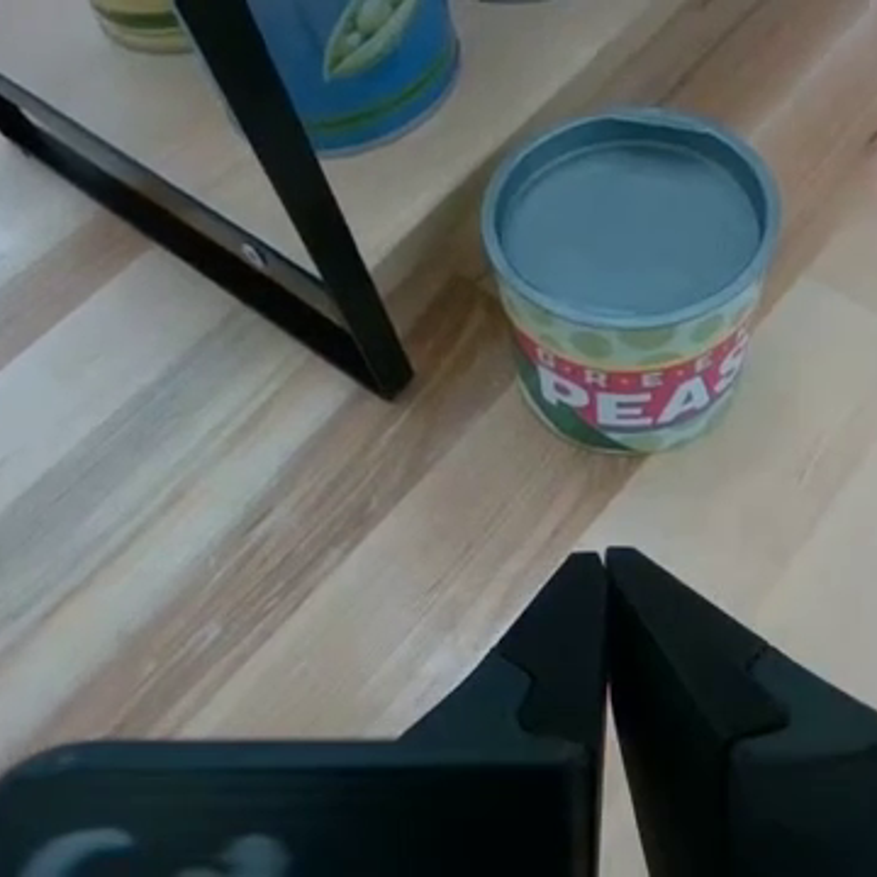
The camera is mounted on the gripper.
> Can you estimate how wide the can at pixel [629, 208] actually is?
About 5.4 centimetres.
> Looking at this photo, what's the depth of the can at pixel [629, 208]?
About 17.9 centimetres.
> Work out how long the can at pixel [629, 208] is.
About 8.1 centimetres.
